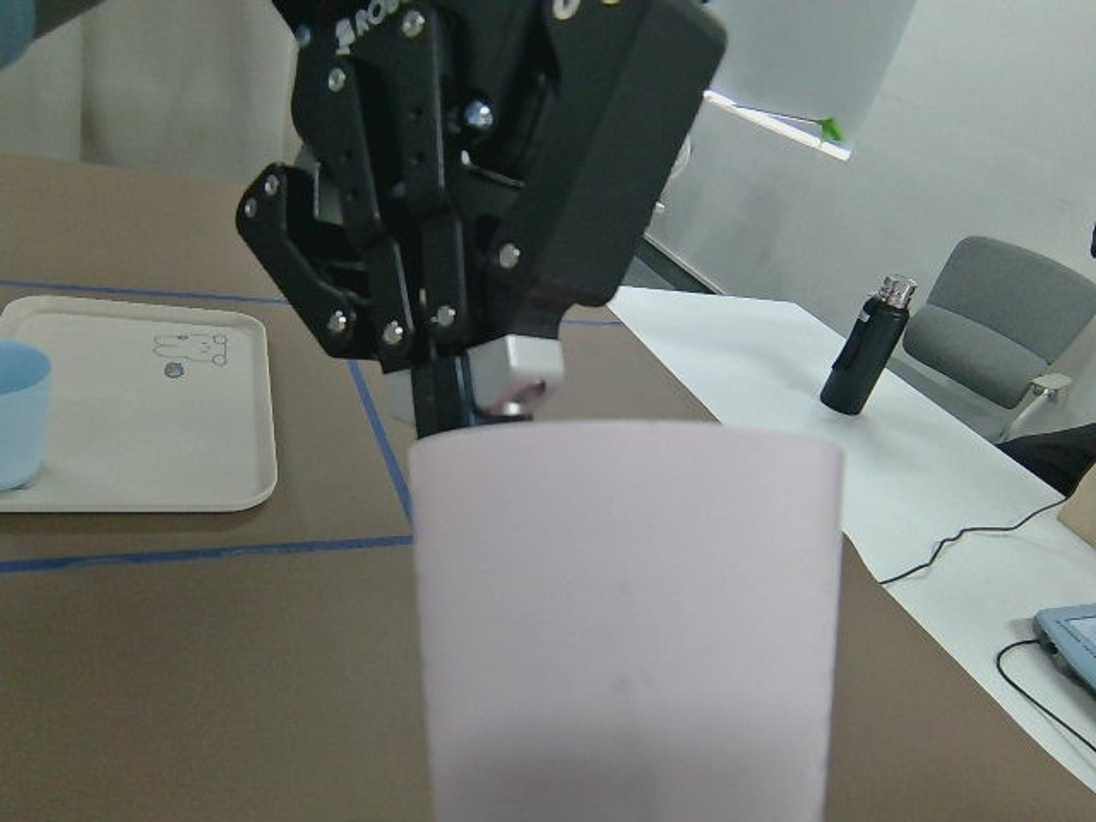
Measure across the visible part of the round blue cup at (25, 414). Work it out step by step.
Actual span: about 9.6 cm
Edge pixels: (25, 345), (25, 483)
Span in the image = 483 - 345 = 138 px
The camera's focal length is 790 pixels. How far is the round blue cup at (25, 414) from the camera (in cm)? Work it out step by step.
Distance from the camera = focal length * actual span / span in the image = 790 * 9.6 / 138 = 55.0 cm
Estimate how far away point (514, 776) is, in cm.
14.1
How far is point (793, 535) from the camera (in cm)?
13.8
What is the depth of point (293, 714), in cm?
45.0
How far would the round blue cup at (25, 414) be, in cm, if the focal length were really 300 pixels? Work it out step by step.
Distance from the camera = focal length * actual span / span in the image = 300 * 9.6 / 138 = 20.9 cm
